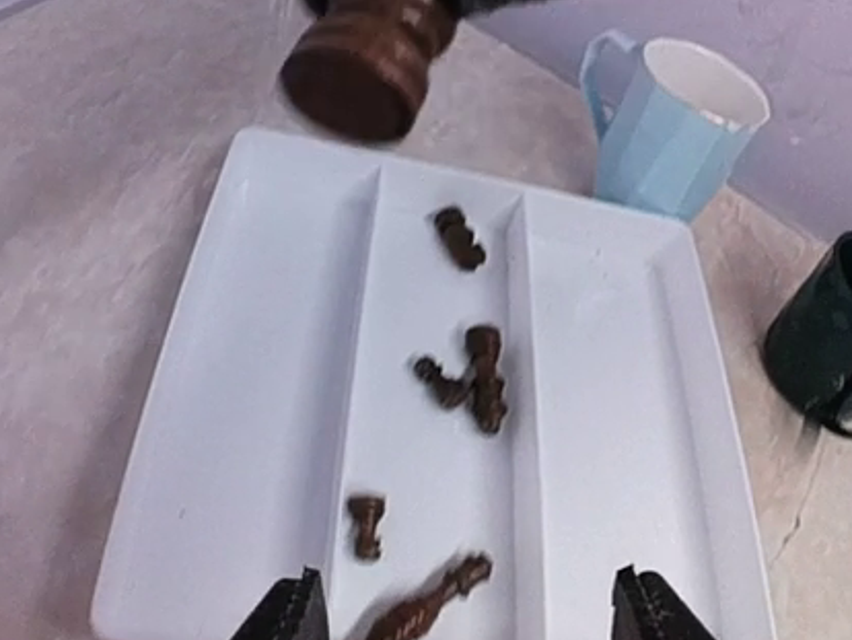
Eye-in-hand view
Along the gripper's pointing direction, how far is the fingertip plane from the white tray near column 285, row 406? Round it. 19 centimetres
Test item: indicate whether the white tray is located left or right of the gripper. left
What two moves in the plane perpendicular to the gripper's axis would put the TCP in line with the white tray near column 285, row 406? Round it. left 8 centimetres, down 11 centimetres
